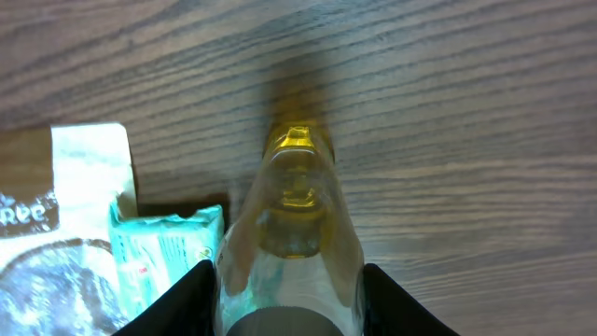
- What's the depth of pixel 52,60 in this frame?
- 18.4 cm.
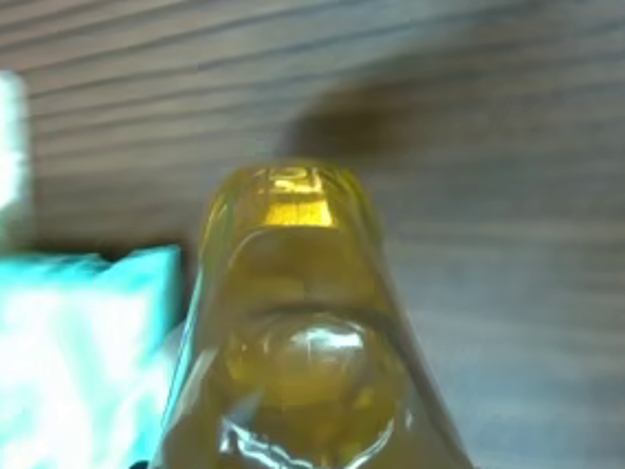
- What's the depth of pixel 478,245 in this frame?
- 22.5 cm.
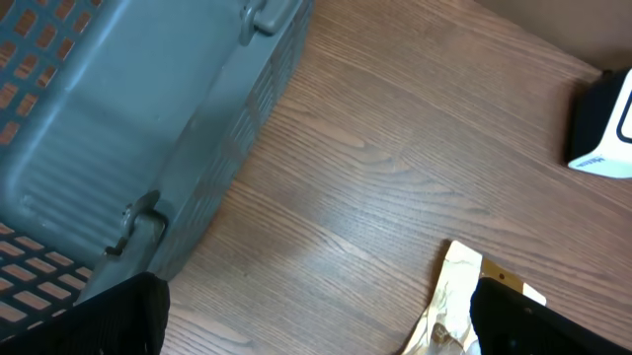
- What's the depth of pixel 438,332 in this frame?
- 38.7 cm.
